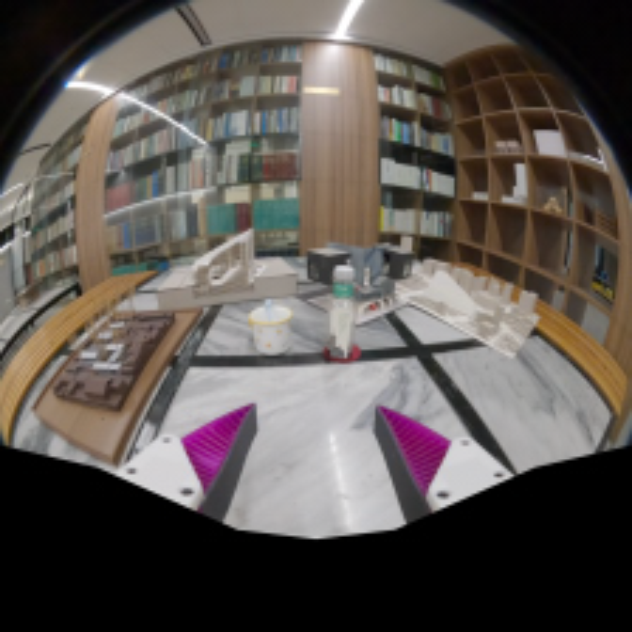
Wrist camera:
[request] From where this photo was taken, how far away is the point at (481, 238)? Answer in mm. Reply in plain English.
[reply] The point at (481, 238) is at a depth of 2274 millimetres.
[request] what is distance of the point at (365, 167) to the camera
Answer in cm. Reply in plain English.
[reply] Along the camera's viewing axis, the point at (365, 167) is 200.4 centimetres out.
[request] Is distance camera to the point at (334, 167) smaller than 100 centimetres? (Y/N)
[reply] N
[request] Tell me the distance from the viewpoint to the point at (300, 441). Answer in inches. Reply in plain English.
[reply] Measured from the camera, the point at (300, 441) is 14.0 inches away.
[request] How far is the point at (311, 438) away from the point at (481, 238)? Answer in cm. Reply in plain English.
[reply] Between the point at (311, 438) and the point at (481, 238), the distance is 291.0 centimetres.
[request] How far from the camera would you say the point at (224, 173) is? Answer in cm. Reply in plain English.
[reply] Looking through the camera, the point at (224, 173) is about 190.8 centimetres away.
